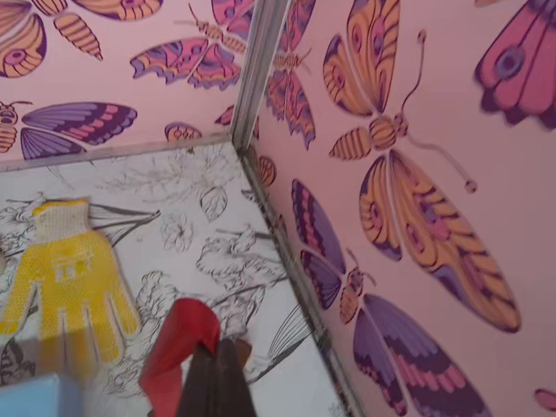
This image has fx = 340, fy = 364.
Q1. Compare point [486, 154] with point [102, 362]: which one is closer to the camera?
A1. point [486, 154]

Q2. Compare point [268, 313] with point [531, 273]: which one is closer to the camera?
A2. point [531, 273]

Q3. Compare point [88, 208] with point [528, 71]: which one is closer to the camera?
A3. point [528, 71]

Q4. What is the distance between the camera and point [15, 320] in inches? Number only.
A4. 14.5

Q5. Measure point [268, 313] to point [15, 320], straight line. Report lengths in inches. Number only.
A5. 12.5

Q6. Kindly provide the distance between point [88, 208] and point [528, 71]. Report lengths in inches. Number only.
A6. 20.1

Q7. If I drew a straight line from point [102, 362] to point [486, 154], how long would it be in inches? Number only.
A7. 16.7

